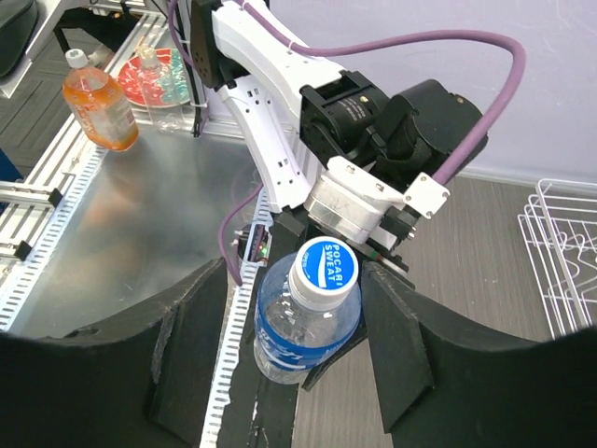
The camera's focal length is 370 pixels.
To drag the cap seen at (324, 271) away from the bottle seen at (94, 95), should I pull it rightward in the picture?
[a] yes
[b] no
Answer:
a
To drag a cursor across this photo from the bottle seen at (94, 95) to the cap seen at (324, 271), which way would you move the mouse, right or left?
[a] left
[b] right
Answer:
b
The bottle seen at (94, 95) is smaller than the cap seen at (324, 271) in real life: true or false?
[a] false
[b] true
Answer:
a
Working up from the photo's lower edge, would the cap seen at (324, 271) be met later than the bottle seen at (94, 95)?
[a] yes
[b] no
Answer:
b
